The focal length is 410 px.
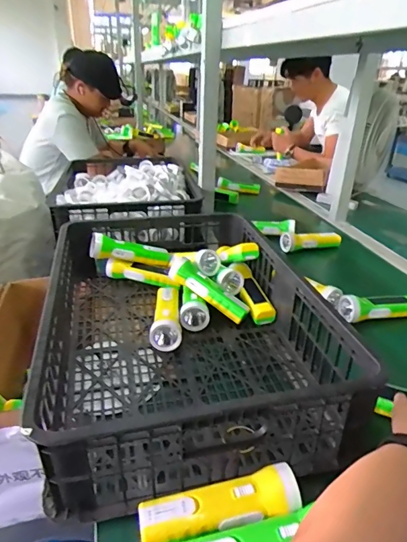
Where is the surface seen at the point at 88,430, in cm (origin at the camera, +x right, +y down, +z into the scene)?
(-10.7, 14.9, 37.8)

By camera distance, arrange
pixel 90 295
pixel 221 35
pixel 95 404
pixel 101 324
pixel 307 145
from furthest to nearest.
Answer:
pixel 307 145 > pixel 221 35 > pixel 90 295 > pixel 101 324 > pixel 95 404

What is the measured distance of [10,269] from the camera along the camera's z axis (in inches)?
45.08

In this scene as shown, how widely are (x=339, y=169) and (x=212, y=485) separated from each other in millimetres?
1120

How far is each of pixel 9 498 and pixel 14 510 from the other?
29mm

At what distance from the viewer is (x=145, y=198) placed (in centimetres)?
110.6

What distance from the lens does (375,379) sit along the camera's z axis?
1.482 feet

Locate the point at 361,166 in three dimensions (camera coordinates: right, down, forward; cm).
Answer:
(56.7, -37.4, 145.7)

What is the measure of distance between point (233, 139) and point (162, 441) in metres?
2.067

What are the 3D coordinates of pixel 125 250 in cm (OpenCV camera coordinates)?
(-16.3, -4.3, 85.6)

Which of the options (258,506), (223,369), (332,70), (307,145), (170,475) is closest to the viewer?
(258,506)

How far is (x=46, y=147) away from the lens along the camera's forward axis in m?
1.456

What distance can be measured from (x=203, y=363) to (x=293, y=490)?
0.268m

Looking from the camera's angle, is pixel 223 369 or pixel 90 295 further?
pixel 90 295

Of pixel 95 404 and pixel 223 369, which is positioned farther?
pixel 223 369

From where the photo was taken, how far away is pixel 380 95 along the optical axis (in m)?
1.379

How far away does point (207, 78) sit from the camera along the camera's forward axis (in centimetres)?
100.1

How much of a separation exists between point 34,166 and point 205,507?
4.606 feet

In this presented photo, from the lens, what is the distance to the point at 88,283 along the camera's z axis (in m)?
0.879

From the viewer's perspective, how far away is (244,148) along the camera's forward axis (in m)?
2.384

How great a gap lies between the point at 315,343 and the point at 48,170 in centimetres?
130.3

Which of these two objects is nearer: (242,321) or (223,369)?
(223,369)

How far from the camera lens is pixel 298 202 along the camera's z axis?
163.4cm
